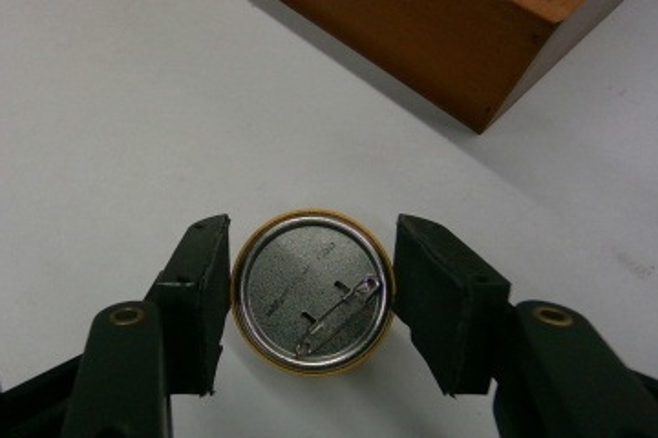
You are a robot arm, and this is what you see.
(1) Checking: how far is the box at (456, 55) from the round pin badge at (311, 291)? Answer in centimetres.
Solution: Approx. 10.3 cm
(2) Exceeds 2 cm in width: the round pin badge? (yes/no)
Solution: Yes
